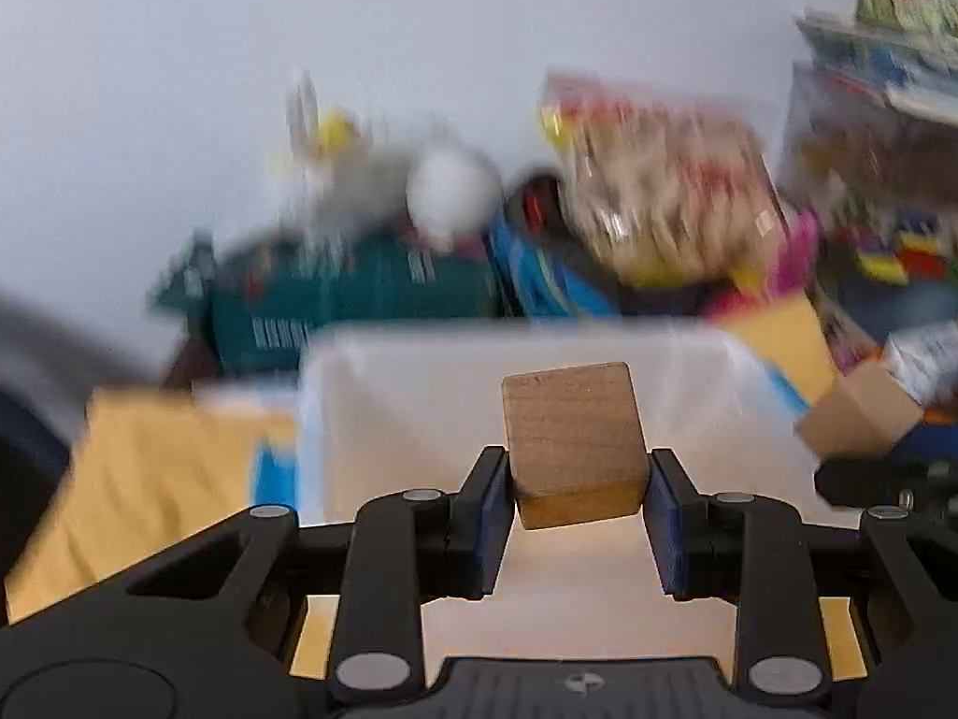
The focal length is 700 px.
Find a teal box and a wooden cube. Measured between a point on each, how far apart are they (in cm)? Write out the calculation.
Teal box: at (354, 298), depth ≈ 59.8 cm
Wooden cube: at (574, 444), depth ≈ 14.3 cm
Offset across the image ≈ 20.1 cm
Depth offset = 59.8 - 14.3 = 45.5 cm
Straight-line distance = √(offset across the image² + depth offset²) = √(20.1² + 45.5²) = 49.7 cm
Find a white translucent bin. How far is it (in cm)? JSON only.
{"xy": [392, 421], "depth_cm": 41.1}
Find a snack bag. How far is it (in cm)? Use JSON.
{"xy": [672, 186], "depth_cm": 65.0}
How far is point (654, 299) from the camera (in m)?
0.657
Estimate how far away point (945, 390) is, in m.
0.499
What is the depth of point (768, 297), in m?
0.665
